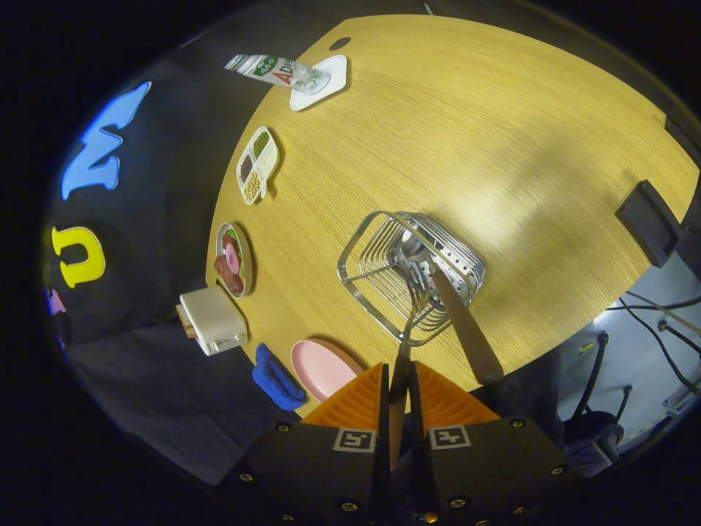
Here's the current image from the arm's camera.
how far pixel x=244, y=364 from pixel x=548, y=127
A. 78.4 cm B. 118.3 cm
B

What's the distance from my viewpoint to pixel x=428, y=160?
A. 9.8 cm B. 15.2 cm C. 6.3 cm D. 23.5 cm
D

Say the depth of pixel x=560, y=244.
A. 5.5 cm B. 16.3 cm C. 9.5 cm D. 28.1 cm
B

From where the camera stands, is pixel x=548, y=127 or pixel x=315, y=337 closer?
A. pixel x=315, y=337 B. pixel x=548, y=127
B

